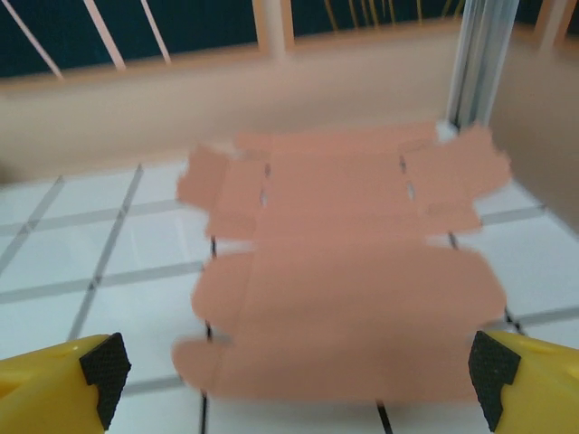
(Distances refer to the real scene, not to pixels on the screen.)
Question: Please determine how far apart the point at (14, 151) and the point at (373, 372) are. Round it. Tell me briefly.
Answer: My estimate is 0.51 m.

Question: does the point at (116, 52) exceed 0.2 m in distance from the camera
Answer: Yes.

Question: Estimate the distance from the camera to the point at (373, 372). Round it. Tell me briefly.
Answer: Looks like 0.21 m.

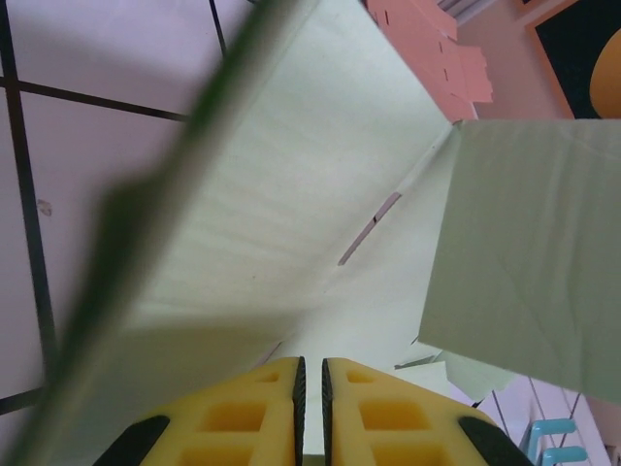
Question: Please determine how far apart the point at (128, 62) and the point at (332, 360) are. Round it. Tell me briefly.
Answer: My estimate is 0.15 m.

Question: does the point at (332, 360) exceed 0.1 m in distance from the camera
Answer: No.

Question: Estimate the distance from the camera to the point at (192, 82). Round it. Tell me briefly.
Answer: Looks like 0.19 m.

